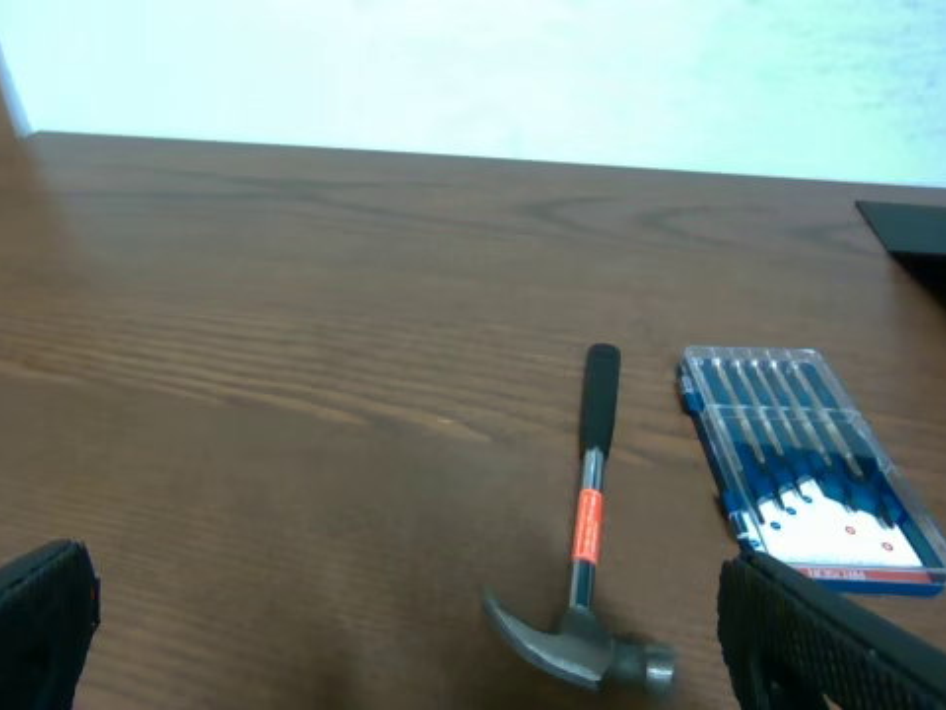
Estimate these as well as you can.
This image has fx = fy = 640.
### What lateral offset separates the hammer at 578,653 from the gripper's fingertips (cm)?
6 cm right

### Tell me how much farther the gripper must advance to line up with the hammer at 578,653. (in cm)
8 cm

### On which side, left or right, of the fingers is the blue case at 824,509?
Right

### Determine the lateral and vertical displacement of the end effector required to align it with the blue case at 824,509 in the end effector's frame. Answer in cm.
17 cm right, 10 cm down

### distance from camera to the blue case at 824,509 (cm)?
26 cm

